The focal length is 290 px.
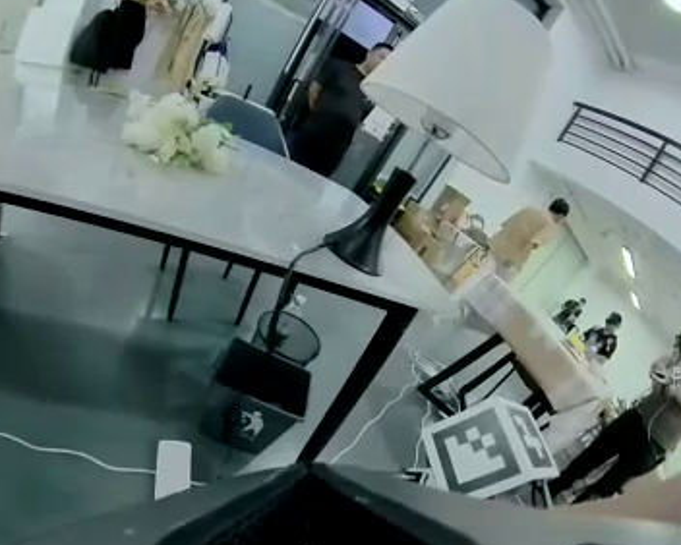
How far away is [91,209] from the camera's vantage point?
0.672ft

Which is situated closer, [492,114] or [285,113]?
[492,114]

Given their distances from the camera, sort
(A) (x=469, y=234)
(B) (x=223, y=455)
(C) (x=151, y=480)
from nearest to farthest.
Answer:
(C) (x=151, y=480) → (B) (x=223, y=455) → (A) (x=469, y=234)

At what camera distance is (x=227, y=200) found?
351 mm

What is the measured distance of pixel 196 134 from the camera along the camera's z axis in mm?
368

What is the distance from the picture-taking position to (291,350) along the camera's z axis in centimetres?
108.3

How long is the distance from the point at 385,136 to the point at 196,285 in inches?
130.80

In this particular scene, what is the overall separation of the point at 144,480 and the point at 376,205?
2.727 ft

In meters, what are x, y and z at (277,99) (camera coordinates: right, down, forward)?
(-0.643, -1.944, 3.054)

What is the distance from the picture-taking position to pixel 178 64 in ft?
7.466

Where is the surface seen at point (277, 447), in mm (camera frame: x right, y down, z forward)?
(-198, 576, 839)

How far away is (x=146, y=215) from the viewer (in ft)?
0.757

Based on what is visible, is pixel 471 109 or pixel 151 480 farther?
pixel 151 480

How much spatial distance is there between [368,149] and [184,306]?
3.352 m

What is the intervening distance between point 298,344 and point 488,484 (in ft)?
3.131

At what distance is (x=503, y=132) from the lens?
284 millimetres

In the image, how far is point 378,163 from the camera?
390.8 centimetres

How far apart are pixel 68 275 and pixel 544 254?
6151mm

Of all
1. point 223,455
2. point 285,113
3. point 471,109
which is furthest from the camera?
point 285,113

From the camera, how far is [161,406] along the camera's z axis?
2.370ft

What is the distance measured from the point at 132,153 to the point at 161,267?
3.548 feet

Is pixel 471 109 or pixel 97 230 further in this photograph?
pixel 97 230

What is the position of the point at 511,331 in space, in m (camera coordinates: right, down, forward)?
(0.730, 0.228, 1.158)
